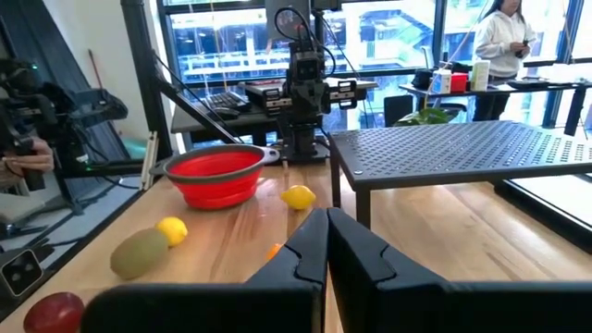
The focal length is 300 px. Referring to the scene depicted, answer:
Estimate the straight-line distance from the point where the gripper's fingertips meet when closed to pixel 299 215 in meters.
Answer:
0.418

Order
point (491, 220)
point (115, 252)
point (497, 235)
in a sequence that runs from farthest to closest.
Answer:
1. point (491, 220)
2. point (497, 235)
3. point (115, 252)

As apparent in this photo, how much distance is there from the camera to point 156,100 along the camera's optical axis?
72.0 centimetres

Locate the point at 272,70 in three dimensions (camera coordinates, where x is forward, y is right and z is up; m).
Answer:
(3.636, -0.355, 1.168)

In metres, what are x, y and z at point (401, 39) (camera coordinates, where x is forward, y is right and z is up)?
(3.586, 1.196, 1.533)

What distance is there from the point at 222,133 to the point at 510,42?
264.0 cm

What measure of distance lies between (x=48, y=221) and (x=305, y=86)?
9.164 feet

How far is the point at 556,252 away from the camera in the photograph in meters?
0.392

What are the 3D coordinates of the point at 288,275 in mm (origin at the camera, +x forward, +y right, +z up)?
(60, -3, -22)

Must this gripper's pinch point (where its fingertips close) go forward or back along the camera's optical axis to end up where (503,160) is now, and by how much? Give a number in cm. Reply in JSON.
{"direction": "forward", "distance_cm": 22.5}

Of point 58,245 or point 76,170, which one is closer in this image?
point 58,245

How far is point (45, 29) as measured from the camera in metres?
2.463

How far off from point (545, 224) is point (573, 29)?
452.8 centimetres

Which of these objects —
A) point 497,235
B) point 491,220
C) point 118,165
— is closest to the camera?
point 497,235

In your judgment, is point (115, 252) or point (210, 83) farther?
point (210, 83)

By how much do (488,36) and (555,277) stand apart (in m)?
2.741

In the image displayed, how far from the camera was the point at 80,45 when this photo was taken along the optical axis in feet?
9.796

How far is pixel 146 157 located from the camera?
2.357ft

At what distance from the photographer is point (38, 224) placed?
2.345 m

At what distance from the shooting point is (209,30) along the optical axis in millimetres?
3515

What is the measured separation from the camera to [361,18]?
3526 millimetres

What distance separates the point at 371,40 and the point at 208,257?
372.2 cm

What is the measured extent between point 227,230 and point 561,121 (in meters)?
4.474

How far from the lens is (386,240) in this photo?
0.441 meters

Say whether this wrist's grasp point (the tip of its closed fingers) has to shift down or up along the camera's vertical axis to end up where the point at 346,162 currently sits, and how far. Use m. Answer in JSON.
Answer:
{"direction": "up", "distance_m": 0.025}

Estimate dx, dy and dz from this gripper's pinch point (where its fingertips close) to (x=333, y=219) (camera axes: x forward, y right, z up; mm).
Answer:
(-16, -1, 2)

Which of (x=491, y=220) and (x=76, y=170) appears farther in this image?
(x=76, y=170)
